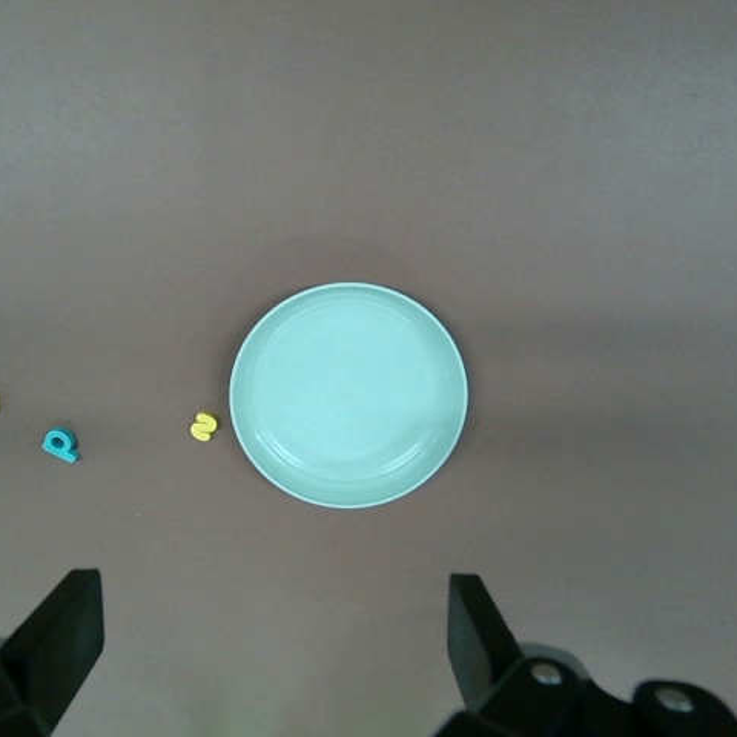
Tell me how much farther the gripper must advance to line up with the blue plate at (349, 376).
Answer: 13.8 in
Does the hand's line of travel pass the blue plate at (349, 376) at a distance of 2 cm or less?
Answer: nope
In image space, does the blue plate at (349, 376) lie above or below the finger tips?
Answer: above
